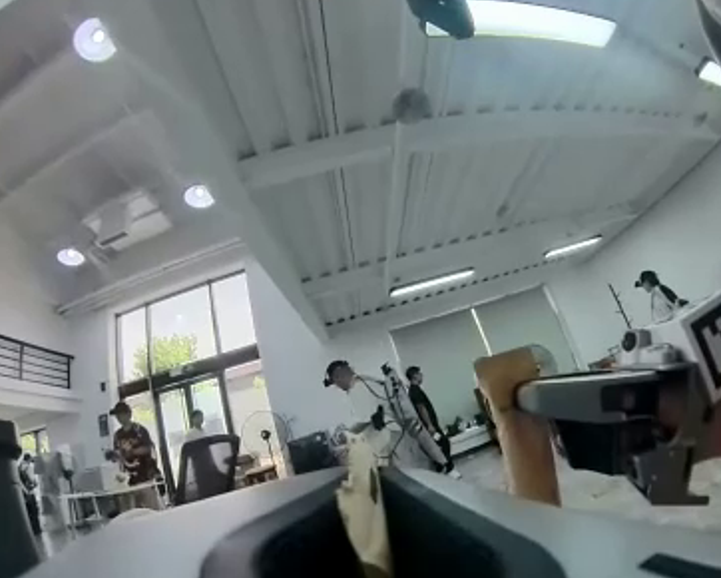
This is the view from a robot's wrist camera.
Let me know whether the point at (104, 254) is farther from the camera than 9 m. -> No.
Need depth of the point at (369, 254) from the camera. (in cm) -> About 350.2 cm.
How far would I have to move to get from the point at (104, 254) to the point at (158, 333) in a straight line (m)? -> About 2.053 m.
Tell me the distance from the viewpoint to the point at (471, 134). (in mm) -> About 1959 mm.
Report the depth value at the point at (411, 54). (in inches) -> About 59.4 in.
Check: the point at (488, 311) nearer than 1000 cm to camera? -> Yes.
